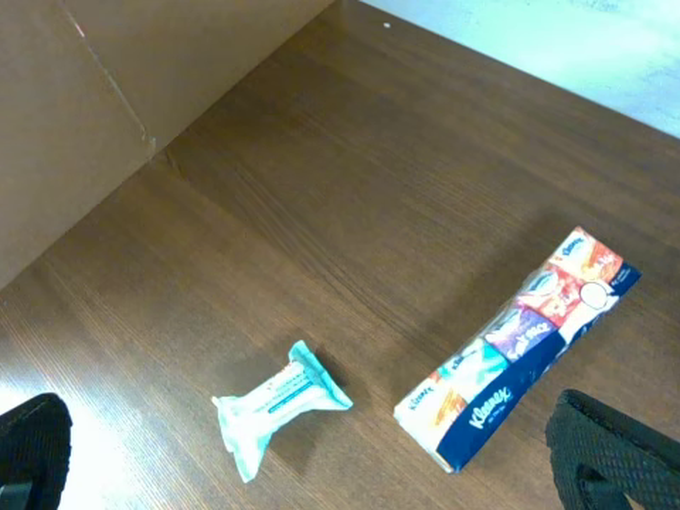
Which one's nearer, pixel (156, 374) or pixel (350, 135)? Pixel (156, 374) is closest.
Camera distance of pixel (626, 179)? Somewhere near 0.56 m.
Distance from camera: which is greater, pixel (259, 452) or pixel (580, 199)? That's pixel (580, 199).
How far away does pixel (473, 288) sit from the point where this was shot? Maybe 0.52 m.
Say the depth of pixel (152, 483). Looks like 0.45 m.
Based on this photo, what's the distance between pixel (259, 452) and pixel (473, 288)? About 0.28 m, straight-line.
